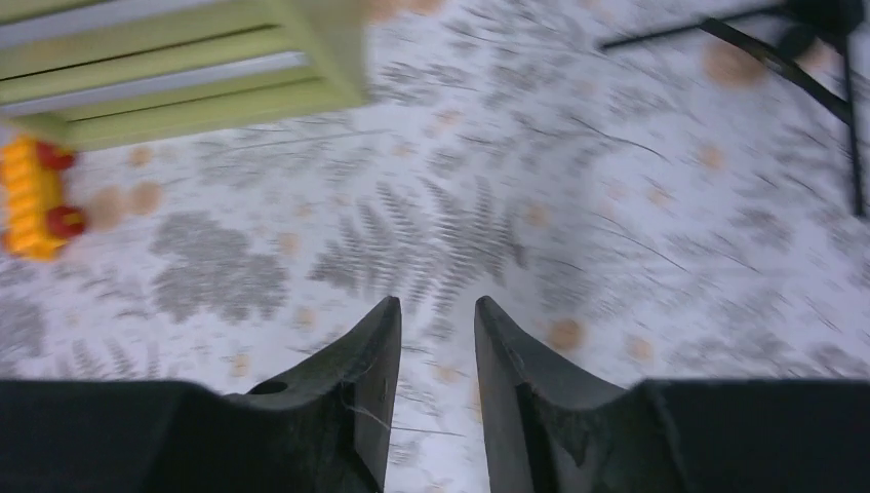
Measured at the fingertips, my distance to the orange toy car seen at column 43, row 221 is 382 mm.
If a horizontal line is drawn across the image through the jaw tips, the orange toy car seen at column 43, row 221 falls above it.
